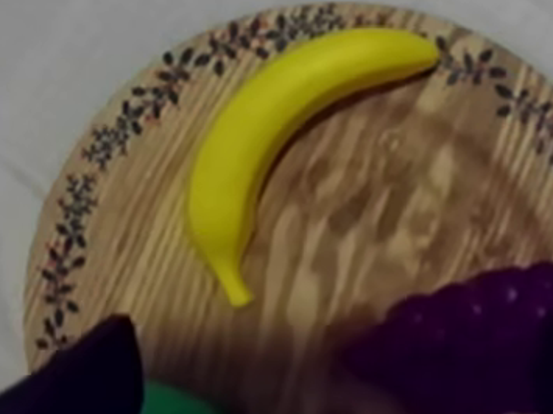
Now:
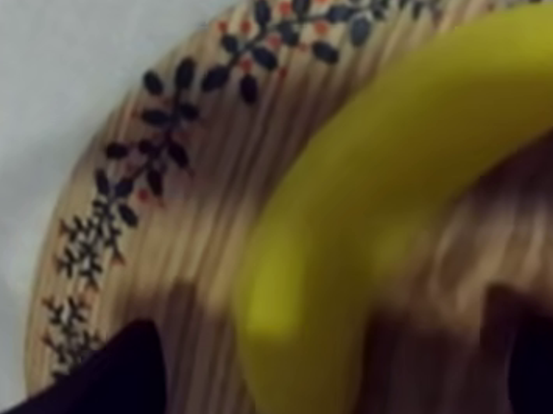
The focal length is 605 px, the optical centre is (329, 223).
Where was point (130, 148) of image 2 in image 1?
[146, 91]
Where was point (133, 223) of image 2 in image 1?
[138, 132]
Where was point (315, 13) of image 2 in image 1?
[260, 33]
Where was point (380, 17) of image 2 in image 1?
[293, 38]
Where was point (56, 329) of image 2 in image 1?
[69, 194]
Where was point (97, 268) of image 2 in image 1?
[108, 157]
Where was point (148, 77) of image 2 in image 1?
[166, 54]
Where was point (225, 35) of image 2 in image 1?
[212, 38]
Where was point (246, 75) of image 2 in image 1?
[219, 60]
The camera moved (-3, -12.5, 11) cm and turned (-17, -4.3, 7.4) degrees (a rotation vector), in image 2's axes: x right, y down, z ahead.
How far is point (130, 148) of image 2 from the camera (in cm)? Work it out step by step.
Same point in image 1: (146, 91)
Lens distortion: too large to triangulate
Depth ≈ 17.4 cm
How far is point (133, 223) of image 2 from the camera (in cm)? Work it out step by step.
Same point in image 1: (138, 132)
Lens distortion: too large to triangulate
Depth ≈ 17.9 cm
